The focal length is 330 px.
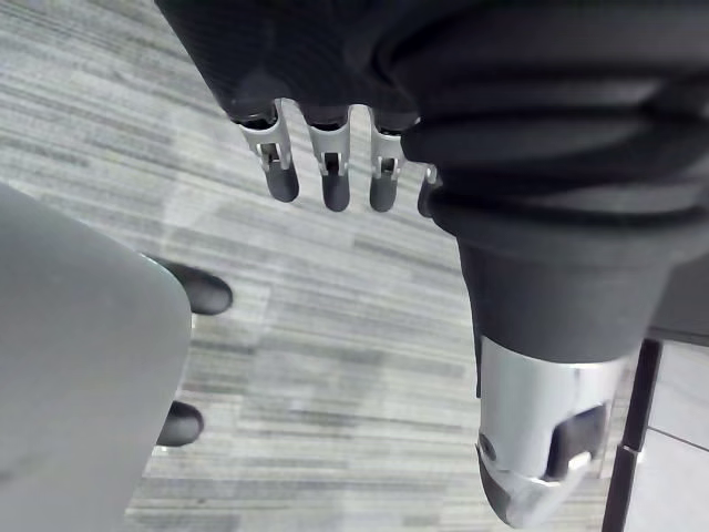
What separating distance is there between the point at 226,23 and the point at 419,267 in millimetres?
647

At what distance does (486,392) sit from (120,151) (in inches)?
24.84

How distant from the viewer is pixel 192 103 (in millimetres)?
551

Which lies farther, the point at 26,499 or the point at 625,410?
the point at 625,410

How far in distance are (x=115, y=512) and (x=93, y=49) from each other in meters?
0.637

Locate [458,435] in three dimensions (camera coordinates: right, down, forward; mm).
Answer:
(202, 348, 738)

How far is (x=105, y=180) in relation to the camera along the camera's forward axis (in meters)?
0.508

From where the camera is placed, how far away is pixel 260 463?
0.595 metres

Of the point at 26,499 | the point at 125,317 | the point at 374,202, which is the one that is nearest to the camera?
the point at 26,499

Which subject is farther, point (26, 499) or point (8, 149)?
point (8, 149)

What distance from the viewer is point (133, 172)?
1.709 ft

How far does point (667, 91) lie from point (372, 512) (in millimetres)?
798

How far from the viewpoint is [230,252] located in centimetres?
57.1

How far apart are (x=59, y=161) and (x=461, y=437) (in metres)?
0.877

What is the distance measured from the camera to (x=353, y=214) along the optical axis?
64.9 centimetres

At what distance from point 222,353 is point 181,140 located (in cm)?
35.5

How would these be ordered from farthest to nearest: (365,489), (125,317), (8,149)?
(365,489)
(8,149)
(125,317)

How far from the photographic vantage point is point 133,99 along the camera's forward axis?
0.521 m

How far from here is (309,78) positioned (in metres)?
0.077

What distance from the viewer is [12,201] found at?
124 millimetres

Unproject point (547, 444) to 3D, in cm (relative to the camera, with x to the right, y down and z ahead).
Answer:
(4.3, 4.0, 8.0)

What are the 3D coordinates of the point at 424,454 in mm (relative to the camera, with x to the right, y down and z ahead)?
(125, 377, 709)

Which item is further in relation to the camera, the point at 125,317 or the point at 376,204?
the point at 376,204
